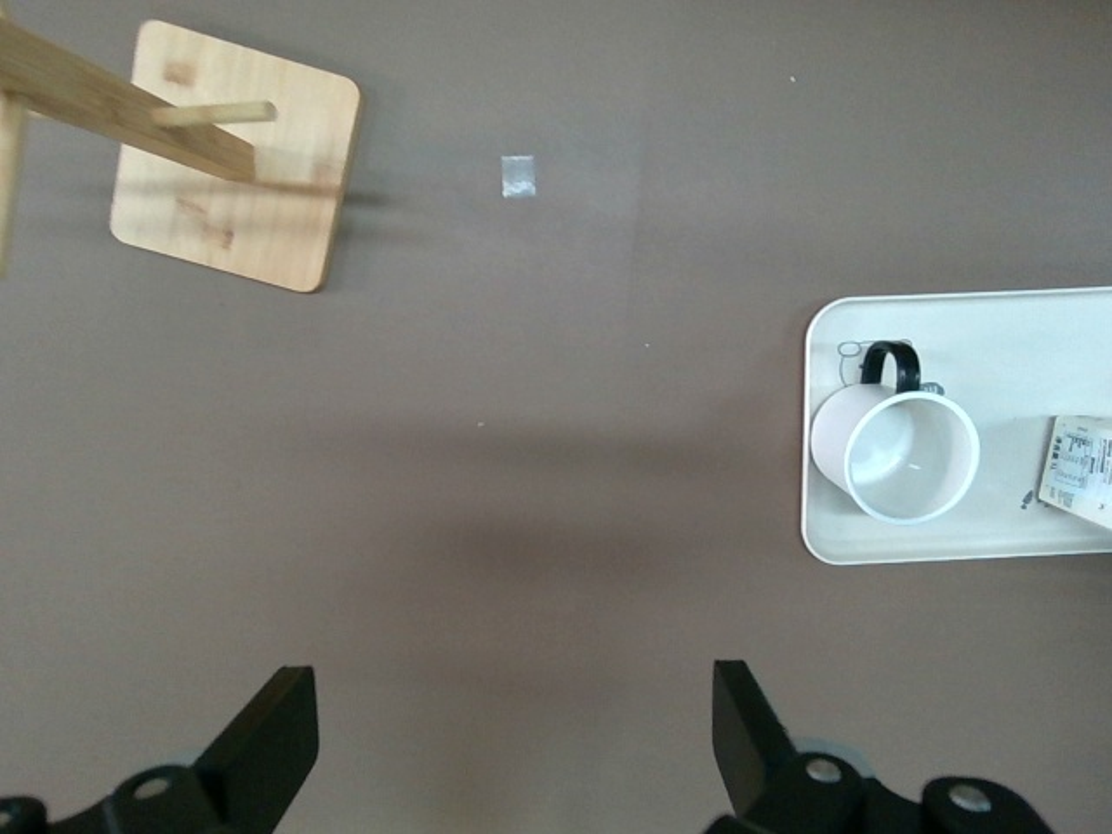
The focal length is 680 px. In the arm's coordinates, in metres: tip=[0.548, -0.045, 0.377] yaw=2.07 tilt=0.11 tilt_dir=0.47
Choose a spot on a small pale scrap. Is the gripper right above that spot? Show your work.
Small pale scrap: at (518, 176)
Spot straight below the gripper: (550, 407)
Offset right in the picture ~ -0.020 m
Offset up in the picture ~ 0.177 m
Picture right, in the arm's axes = (cos(yaw), sin(yaw)) = (cos(2.07), sin(2.07)) = (-0.479, 0.878)
Picture up, in the arm's axes = (-sin(yaw), cos(yaw)) = (-0.878, -0.479)
Move = offset right * picture right + offset up * picture up = -0.020 * (-0.479, 0.878) + 0.177 * (-0.878, -0.479) = (-0.146, -0.102) m
Goal = tip + move = (0.548, -0.045) + (-0.146, -0.102) = (0.402, -0.147) m
Length of the move = sqrt((-0.146)**2 + (-0.102)**2) = 0.178 m
Lined up (within 0.02 m)? 0.178 >= 0.02, so no
